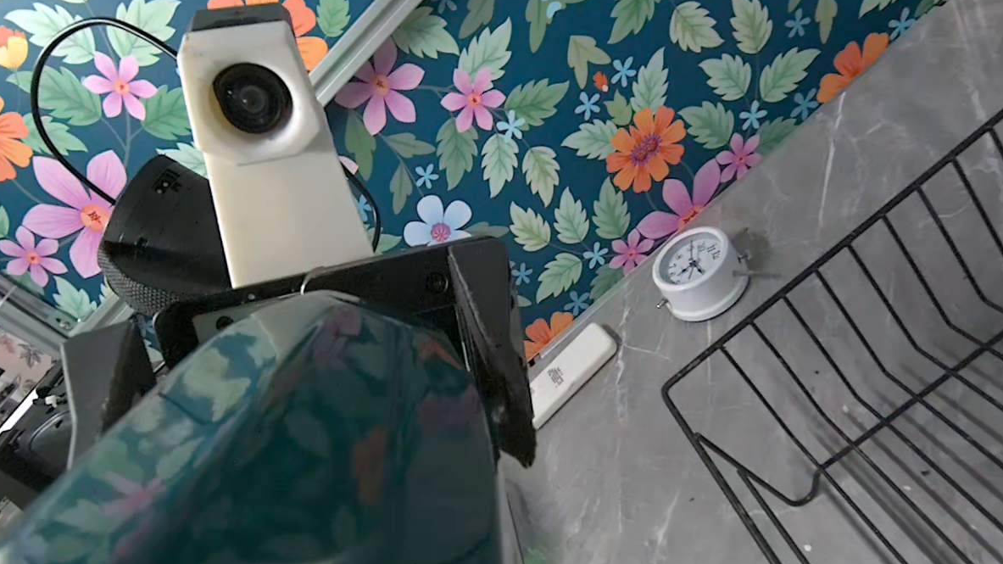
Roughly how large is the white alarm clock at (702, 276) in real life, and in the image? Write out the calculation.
Real size ≈ 9.2 cm
Edge pixels: (679, 233), (722, 312)
Apparent size = √((722 − 679)² + (312 − 233)²) = 90 px
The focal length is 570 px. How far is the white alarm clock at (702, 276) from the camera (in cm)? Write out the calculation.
Depth = focal length × real size ÷ apparent size = 570 × 9.2 ÷ 90 = 58.3 cm
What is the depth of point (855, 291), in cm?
48.9
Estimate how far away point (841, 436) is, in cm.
42.5
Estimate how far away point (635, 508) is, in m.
0.506
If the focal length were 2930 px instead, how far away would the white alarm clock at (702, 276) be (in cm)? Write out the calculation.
Depth = focal length × real size ÷ apparent size = 2930 × 9.2 ÷ 90 = 299.5 cm
